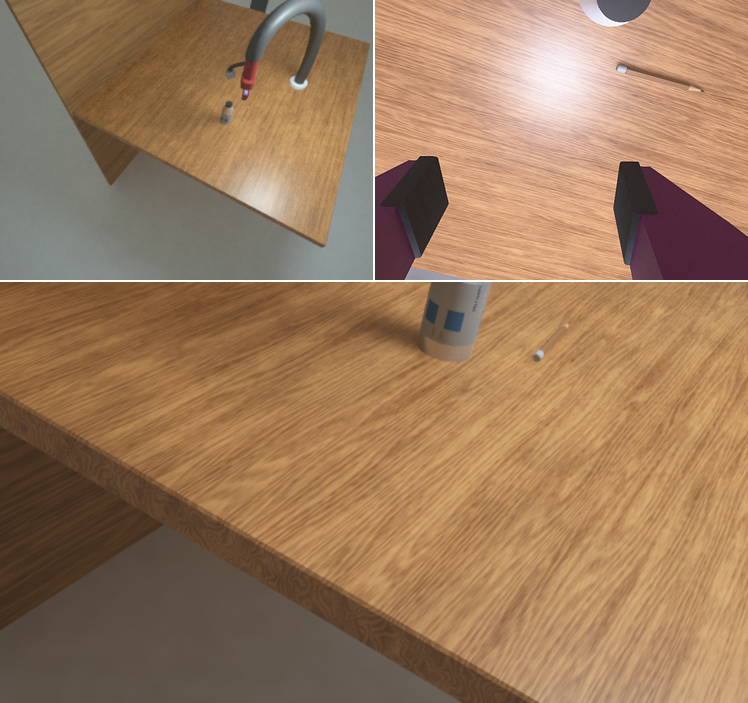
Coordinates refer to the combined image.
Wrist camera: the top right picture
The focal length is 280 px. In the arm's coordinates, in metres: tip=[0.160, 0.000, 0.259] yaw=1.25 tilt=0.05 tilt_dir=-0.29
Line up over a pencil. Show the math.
Pencil: pixel (656, 78)
Spot straight below the gripper: (555, 29)
Gap right in the image ≈ 0.106 m
Gap up in the image ≈ -0.045 m
Image right, in the arm's axes = (cos(yaw), sin(yaw)) = (cos(1.25), sin(1.25)) = (0.315, 0.949)
Image up, in the arm's axes = (-sin(yaw), cos(yaw)) = (-0.949, 0.315)
Move = gap right × image right + gap up × image up = 0.106 × (0.315, 0.949) + (-0.045) × (-0.949, 0.315) = (0.076, 0.086) m
Goal = tip + move = (0.160, 0.000) + (0.076, 0.086) = (0.236, 0.086) m
Length of the move = √(0.076² + 0.086²) = 0.115 m
Lined up before the move (within 0.02 m)? 0.115 ≥ 0.02, so no
